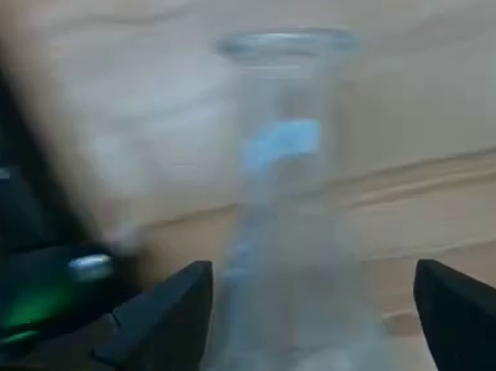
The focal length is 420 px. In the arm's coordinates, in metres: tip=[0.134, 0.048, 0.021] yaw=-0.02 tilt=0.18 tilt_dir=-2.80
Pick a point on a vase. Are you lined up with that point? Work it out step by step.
Vase: at (290, 232)
Spot straight below the gripper: (330, 215)
Offset right in the picture ≈ -0.015 m
Offset up in the picture ≈ -0.008 m
Picture right, in the arm's axes = (cos(yaw), sin(yaw)) = (cos(-0.02), sin(-0.02)) = (1.000, -0.020)
Picture up, in the arm's axes = (-sin(yaw), cos(yaw)) = (0.020, 1.000)
Move = offset right × picture right + offset up × picture up = -0.015 × (1.000, -0.020) + (-0.008) × (0.020, 1.000) = (-0.015, -0.008) m
New position = tip + move = (0.134, 0.048) + (-0.015, -0.008) = (0.119, 0.040) m
Length of the move = √((-0.015)² + (-0.008)²) = 0.017 m
Lined up (within 0.02 m)? 0.017 < 0.02, so yes
